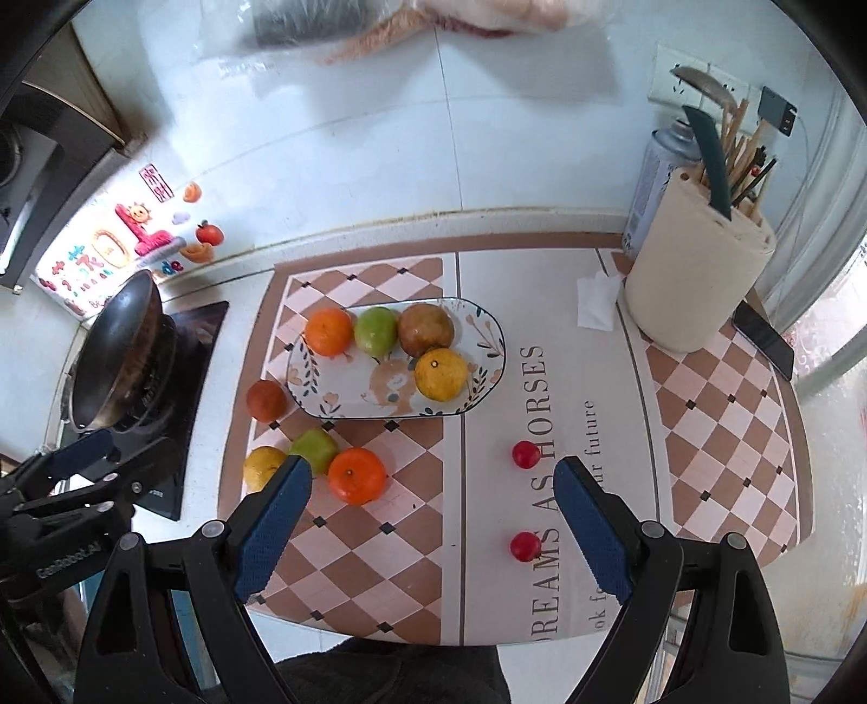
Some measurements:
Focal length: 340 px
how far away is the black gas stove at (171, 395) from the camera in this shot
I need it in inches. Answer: 18
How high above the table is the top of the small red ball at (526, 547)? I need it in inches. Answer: 1
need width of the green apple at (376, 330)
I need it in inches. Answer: 2
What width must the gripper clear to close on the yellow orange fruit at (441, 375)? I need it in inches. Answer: 2
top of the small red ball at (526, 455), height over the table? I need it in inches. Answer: 1
